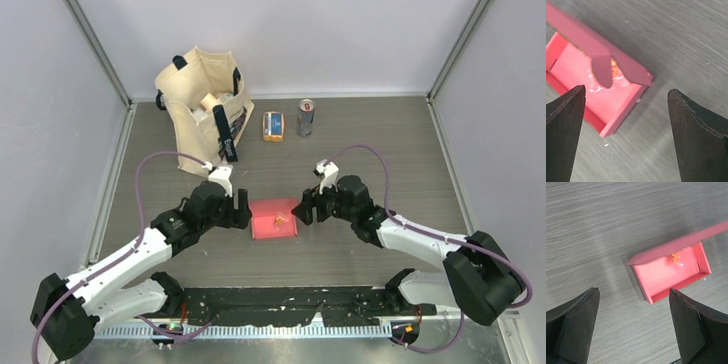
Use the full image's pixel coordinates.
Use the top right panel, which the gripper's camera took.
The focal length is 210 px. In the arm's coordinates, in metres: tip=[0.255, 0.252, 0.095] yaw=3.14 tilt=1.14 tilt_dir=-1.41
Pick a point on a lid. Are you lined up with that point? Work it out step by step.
Lid: at (565, 25)
Where the gripper would land if lowered straight down: (625, 92)
Error right in the image ≈ -0.030 m
Error up in the image ≈ 0.041 m
Image right, in the arm's axes = (cos(yaw), sin(yaw)) = (cos(3.14), sin(3.14)) = (-1.000, 0.002)
Image up, in the arm's axes = (-sin(yaw), cos(yaw)) = (-0.002, -1.000)
Move = error right · image right + error up · image up = -0.030 · (-1.000, 0.002) + 0.041 · (-0.002, -1.000) = (0.030, -0.041) m
New position = tip + move = (0.255, 0.252) + (0.030, -0.041) = (0.285, 0.211) m
Length of the move = √(0.030² + (-0.041)²) = 0.051 m
Lined up (within 0.02 m)? 0.051 ≥ 0.02, so no
